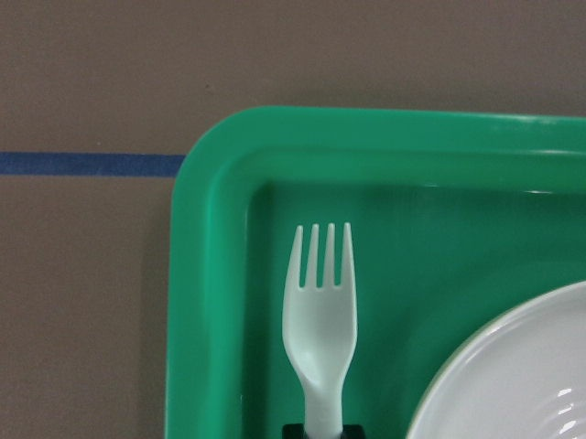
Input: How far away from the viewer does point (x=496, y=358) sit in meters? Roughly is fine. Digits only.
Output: 0.18
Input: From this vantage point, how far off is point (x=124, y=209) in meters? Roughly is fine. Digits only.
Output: 0.18
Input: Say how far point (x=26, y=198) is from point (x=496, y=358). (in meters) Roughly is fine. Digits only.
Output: 0.21
